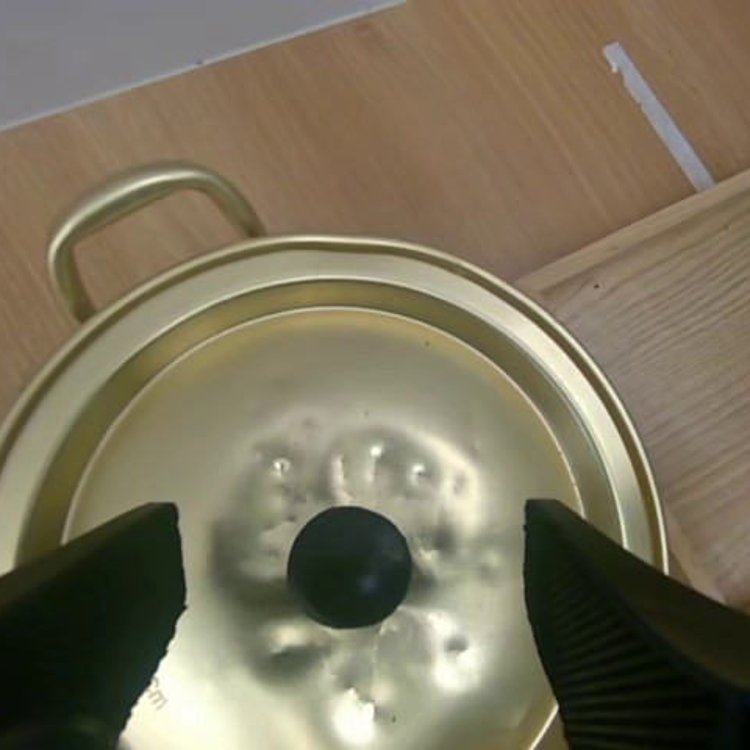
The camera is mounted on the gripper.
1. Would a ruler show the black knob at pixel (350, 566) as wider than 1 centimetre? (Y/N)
Y
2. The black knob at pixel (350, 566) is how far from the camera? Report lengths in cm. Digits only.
12.2
